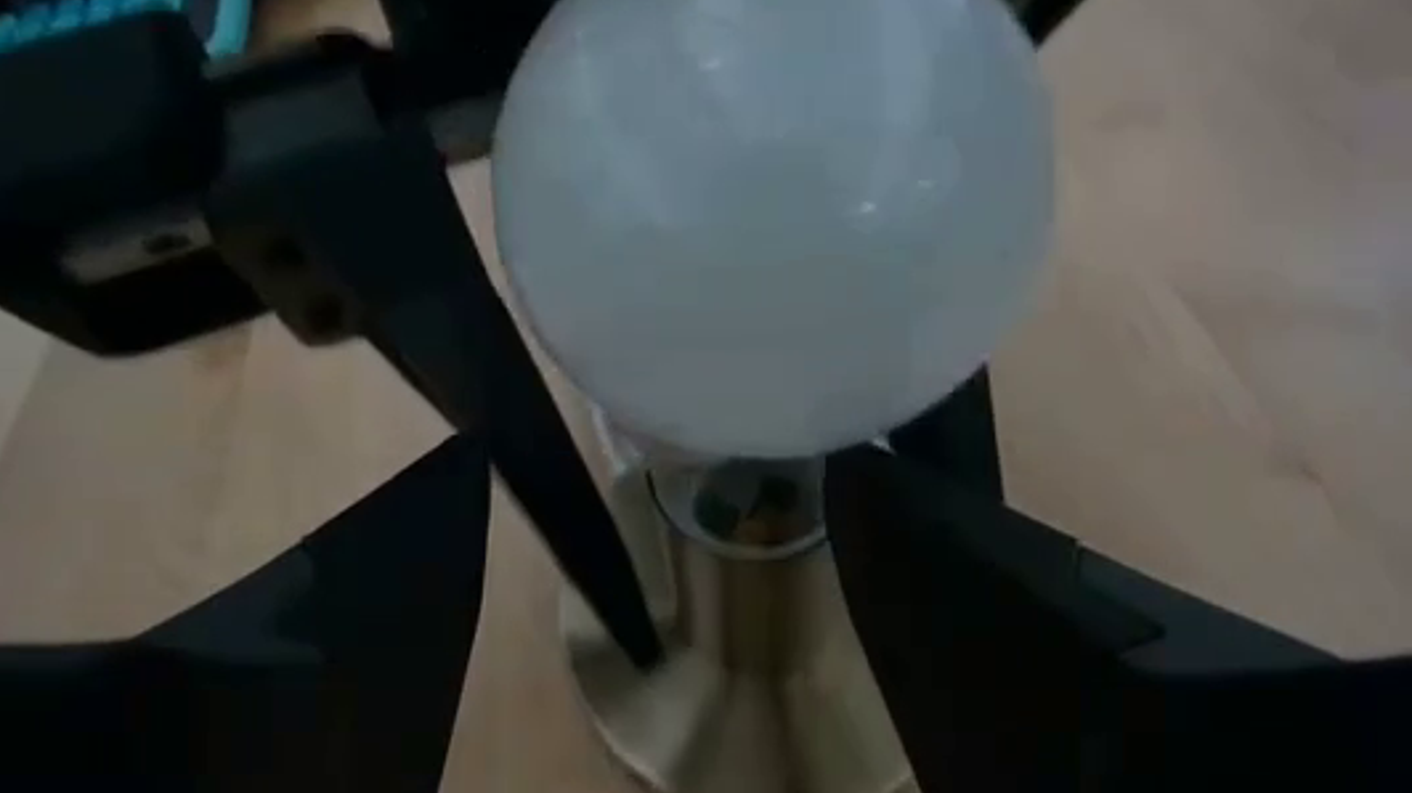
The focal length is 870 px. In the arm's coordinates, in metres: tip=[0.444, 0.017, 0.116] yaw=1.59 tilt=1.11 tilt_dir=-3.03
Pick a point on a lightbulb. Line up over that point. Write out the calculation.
Lightbulb: at (773, 157)
Spot straight below the gripper: (717, 742)
Offset right in the picture ~ 0.015 m
Offset up in the picture ~ -0.002 m
Picture right, in the arm's axes = (cos(yaw), sin(yaw)) = (cos(1.59), sin(1.59)) = (-0.019, 1.000)
Picture up, in the arm's axes = (-sin(yaw), cos(yaw)) = (-1.000, -0.019)
Move = offset right * picture right + offset up * picture up = 0.015 * (-0.019, 1.000) + (-0.002) * (-1.000, -0.019) = (0.002, 0.015) m
Goal = tip + move = (0.444, 0.017) + (0.002, 0.015) = (0.446, 0.032) m
Length of the move = sqrt(0.002**2 + 0.015**2) = 0.015 m
Already lined up (within 0.02 m)? 0.015 < 0.02, so yes
